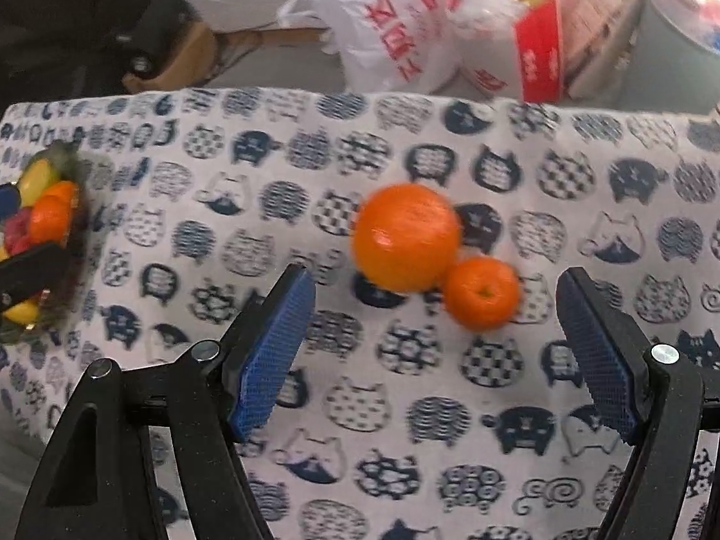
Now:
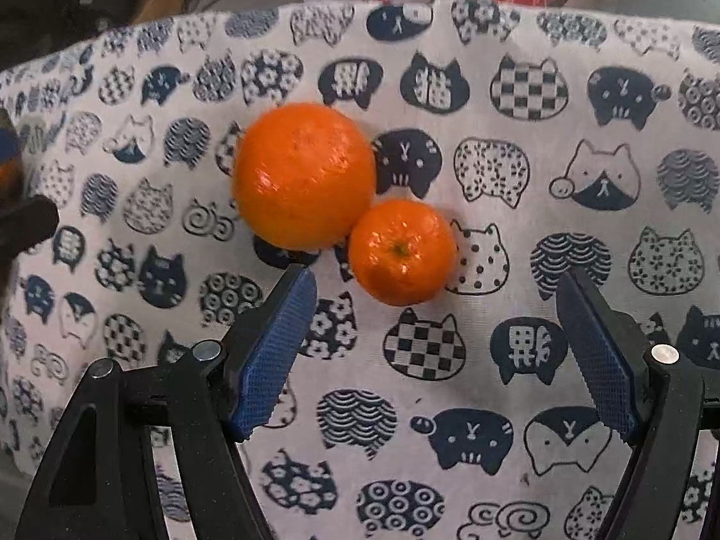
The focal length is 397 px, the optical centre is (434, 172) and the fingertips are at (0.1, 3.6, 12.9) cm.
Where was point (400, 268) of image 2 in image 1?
[484, 306]
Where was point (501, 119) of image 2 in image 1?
[545, 198]
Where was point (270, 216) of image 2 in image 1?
[388, 269]
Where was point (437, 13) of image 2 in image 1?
[497, 112]
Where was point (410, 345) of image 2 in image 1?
[479, 362]
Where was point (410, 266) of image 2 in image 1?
[491, 304]
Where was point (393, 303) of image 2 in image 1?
[474, 332]
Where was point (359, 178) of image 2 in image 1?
[452, 241]
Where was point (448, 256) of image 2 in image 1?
[515, 296]
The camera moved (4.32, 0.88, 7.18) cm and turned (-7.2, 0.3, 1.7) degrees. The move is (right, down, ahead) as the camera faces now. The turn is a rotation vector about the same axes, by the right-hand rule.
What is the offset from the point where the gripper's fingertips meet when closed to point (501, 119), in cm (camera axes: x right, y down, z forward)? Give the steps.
Same point in image 1: (545, 198)
Lens distortion: too large to triangulate
Estimated depth ≈ 20.4 cm
Right of the camera = (x − centre x) × depth / focal length = (501 − 434) × 20.4 / 397 = 3.4 cm
Down from the camera = (y − centre y) × depth / focal length = (119 − 172) × 20.4 / 397 = -2.7 cm
Offset = (right, down, depth) − fingertips = (3.4, -2.7, 20.4) − (0.1, 3.6, 12.9) = (3.3, -6.3, 7.5) cm
Would closing now pinch that exact spot? no
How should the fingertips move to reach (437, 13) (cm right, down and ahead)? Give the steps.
Same point in image 1: (497, 112)
Lens distortion: small
Corrected for the turn = (497, 112) rotated by (7.2, -0.3, -1.7) degrees = (494, 58)
Shift in x = 494 − 437 = 57 px
Pixels from centre = 494 − 434 = 60 px
Depth = (focal length × move right − pixels from centre × move ahead) / shift = (397 × 4.32 − 60 × 7.18) / 57 = (1715.04 − 430.8) / 57 = 1284.24 / 57 = 22.5 cm
Right of the camera ≈ 0.2 cm
Down from the camera ≈ -9.5 cm
Offset = (right, down, depth) − fingertips = (0.2, -9.5, 22.5) − (0.1, 3.6, 12.9) = (0.1, -13.1, 9.6) cm
Would closing now pinch that exact spot? no
